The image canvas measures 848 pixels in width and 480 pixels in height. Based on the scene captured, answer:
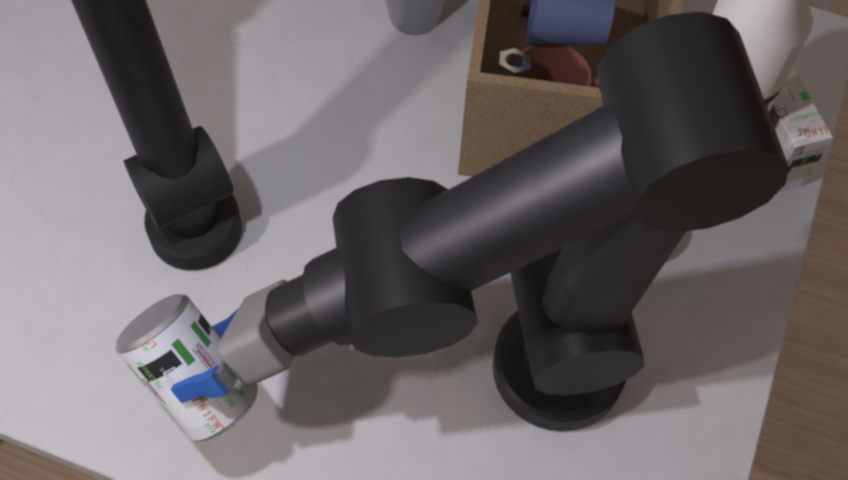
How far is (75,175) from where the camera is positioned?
3.882ft

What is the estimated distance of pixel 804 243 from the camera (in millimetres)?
1165

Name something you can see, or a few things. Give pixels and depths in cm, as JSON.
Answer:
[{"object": "can", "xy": [179, 356], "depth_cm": 90.4}]

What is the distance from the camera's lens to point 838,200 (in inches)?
90.10

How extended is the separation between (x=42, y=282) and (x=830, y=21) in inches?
37.10

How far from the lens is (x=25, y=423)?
105.1 centimetres

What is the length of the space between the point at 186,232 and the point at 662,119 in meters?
0.573

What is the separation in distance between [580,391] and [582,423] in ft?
0.202

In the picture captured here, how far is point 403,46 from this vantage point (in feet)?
4.191

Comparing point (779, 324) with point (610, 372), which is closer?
point (610, 372)

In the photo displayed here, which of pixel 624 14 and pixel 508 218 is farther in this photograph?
pixel 624 14

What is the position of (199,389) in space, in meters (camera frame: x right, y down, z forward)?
(-0.181, 0.121, 0.890)

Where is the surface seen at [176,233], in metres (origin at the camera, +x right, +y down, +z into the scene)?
(-0.248, -0.007, 1.105)

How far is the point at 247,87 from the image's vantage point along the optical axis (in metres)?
1.244

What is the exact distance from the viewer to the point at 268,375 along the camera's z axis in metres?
0.882

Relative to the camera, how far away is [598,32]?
1130mm

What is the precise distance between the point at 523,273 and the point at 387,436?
215 mm
